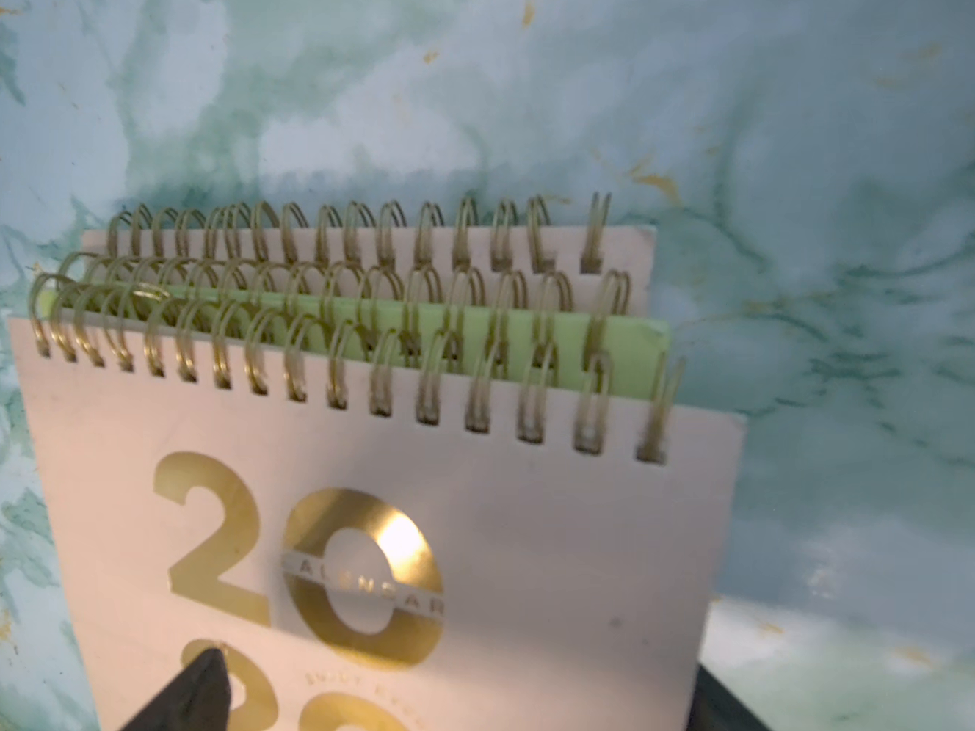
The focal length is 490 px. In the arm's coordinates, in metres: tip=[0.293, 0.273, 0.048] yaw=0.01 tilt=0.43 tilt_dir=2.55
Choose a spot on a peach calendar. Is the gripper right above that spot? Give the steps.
Peach calendar: pixel (385, 560)
Going straight down, the gripper lands at: (432, 676)
Offset right in the image ≈ -0.008 m
Offset up in the image ≈ 0.023 m
Image right, in the arm's axes = (cos(yaw), sin(yaw)) = (cos(0.01), sin(0.01)) = (1.000, 0.010)
Image up, in the arm's axes = (-sin(yaw), cos(yaw)) = (-0.010, 1.000)
Move = offset right × image right + offset up × image up = -0.008 × (1.000, 0.010) + 0.023 × (-0.010, 1.000) = (-0.008, 0.023) m
Goal = tip + move = (0.293, 0.273) + (-0.008, 0.023) = (0.285, 0.296) m
Length of the move = √((-0.008)² + 0.023²) = 0.024 m
Lined up (within 0.02 m)? 0.024 ≥ 0.02, so no
